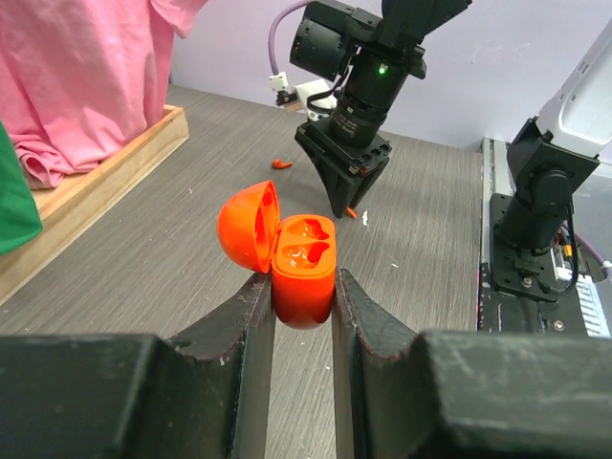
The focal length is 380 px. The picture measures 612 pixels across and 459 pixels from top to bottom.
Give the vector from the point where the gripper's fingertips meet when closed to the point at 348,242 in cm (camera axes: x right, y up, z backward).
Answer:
(5.5, 0.3, -31.7)

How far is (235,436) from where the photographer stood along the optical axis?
72mm

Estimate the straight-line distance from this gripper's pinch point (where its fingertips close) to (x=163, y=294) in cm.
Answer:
28.2

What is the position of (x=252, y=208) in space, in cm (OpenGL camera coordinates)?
(-1.6, 0.7, -11.4)

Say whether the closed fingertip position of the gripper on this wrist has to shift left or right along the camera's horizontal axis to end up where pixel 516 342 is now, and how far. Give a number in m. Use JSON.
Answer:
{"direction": "right", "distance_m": 0.022}

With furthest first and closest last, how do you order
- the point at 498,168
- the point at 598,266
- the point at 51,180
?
the point at 498,168 → the point at 51,180 → the point at 598,266

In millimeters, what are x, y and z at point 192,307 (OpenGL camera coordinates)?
(-114, -77, -376)

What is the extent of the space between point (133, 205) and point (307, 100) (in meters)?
0.264

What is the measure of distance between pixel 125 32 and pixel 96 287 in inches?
12.57

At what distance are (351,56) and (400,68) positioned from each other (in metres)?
0.050

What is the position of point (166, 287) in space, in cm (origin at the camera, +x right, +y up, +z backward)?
(-14.7, -5.9, -39.4)

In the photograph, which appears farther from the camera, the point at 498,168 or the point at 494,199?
the point at 498,168

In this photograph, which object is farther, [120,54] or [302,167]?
[302,167]

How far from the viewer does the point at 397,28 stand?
0.328 metres

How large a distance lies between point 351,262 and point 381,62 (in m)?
0.216

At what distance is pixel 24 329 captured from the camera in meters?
0.344

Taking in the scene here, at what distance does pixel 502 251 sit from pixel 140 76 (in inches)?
20.49

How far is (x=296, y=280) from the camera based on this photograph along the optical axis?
11.2 centimetres

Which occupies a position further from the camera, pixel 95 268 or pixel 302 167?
pixel 302 167

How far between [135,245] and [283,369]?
0.235 m

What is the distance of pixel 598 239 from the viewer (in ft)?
1.653

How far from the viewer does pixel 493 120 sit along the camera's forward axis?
696 millimetres

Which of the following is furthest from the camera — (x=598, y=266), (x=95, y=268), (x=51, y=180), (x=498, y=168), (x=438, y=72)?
(x=438, y=72)

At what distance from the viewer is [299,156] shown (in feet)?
2.042

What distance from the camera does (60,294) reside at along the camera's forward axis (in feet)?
1.238

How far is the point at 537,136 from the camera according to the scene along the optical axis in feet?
1.280

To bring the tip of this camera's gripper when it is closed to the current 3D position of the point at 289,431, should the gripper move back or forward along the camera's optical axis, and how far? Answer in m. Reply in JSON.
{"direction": "forward", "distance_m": 0.143}
